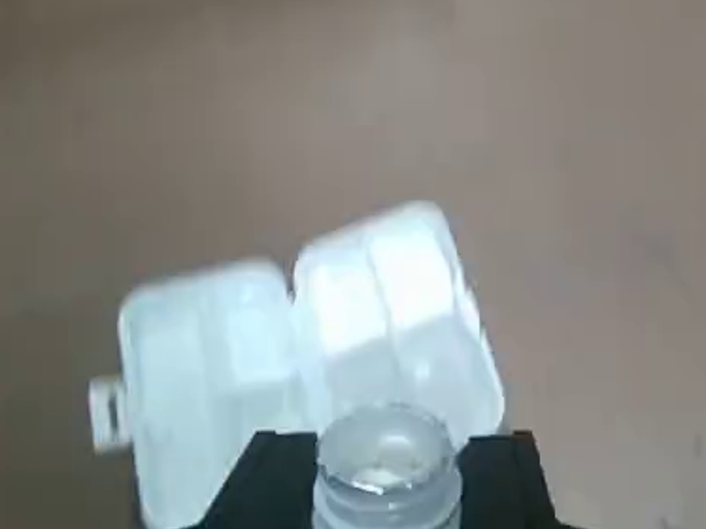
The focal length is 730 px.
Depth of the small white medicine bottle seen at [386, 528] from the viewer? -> Around 4.9 in.
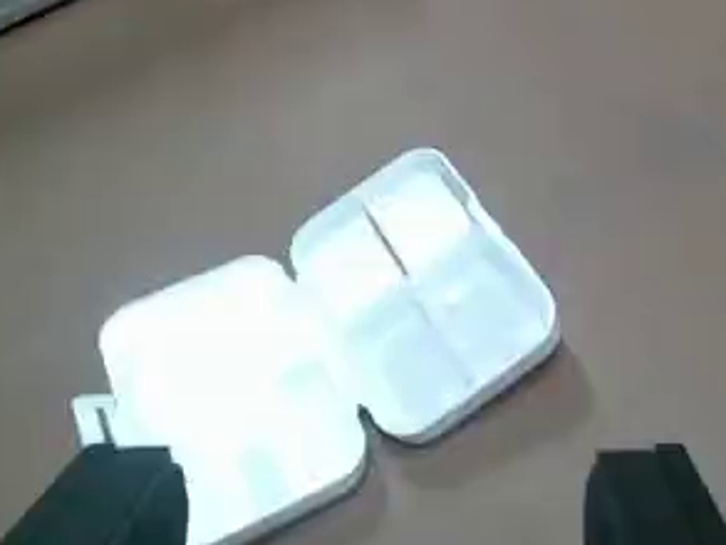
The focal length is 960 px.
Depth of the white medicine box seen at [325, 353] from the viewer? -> Around 14.3 in.
